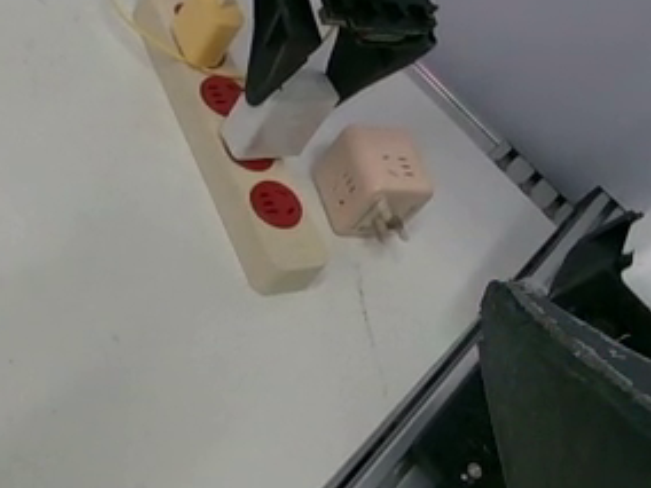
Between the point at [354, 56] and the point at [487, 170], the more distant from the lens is the point at [487, 170].
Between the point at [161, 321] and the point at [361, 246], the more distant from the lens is the point at [361, 246].
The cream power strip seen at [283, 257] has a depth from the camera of 556 millimetres.
